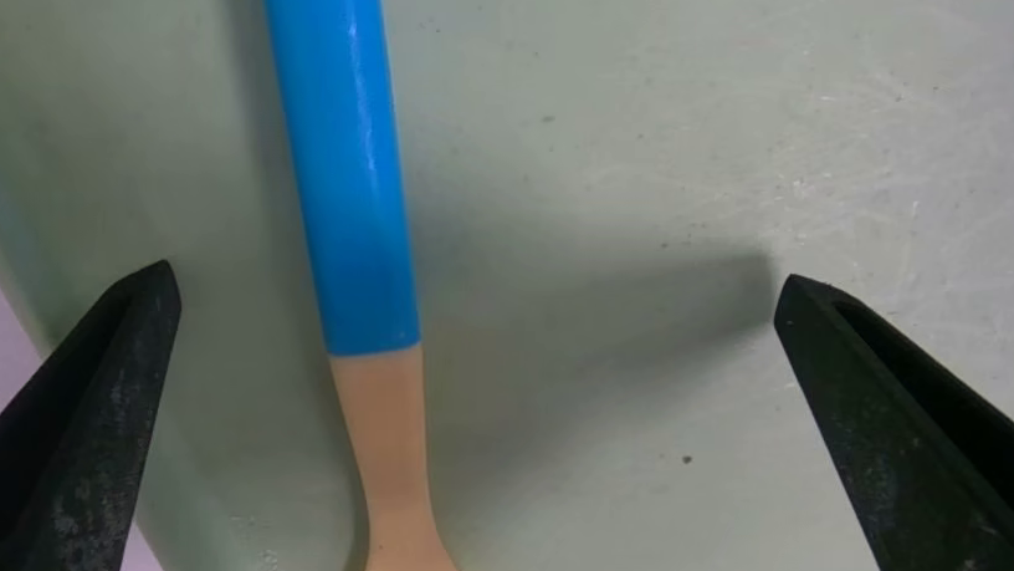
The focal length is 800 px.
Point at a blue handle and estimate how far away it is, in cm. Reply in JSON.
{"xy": [331, 169], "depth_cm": 10.3}
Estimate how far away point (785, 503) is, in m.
0.143
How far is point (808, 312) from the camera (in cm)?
11.2
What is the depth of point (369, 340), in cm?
11.6
